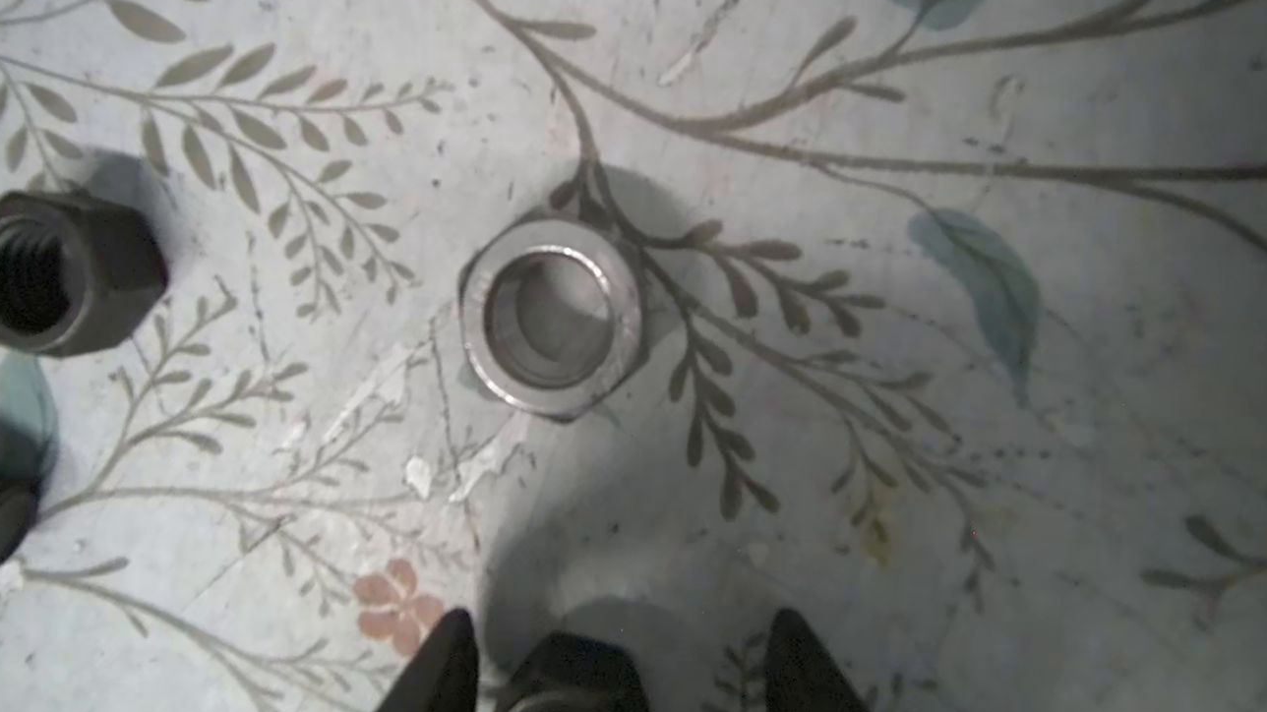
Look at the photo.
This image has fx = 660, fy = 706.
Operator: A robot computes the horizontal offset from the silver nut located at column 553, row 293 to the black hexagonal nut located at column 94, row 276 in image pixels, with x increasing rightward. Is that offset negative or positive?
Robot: negative
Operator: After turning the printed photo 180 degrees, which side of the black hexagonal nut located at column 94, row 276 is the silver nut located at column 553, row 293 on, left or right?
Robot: left
